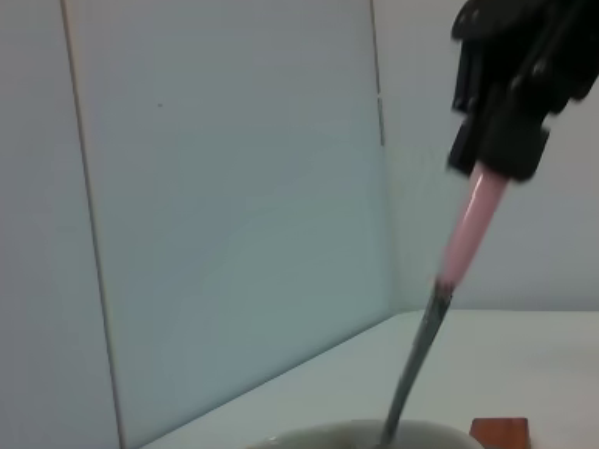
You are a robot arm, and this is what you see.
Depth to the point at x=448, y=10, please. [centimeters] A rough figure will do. 76 centimeters
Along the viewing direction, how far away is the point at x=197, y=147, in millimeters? 595 millimeters
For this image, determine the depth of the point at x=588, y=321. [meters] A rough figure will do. 0.72 meters
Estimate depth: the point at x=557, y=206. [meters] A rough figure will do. 0.75 meters
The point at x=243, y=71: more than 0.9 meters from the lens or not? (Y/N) N
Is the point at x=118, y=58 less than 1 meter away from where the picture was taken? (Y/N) Y
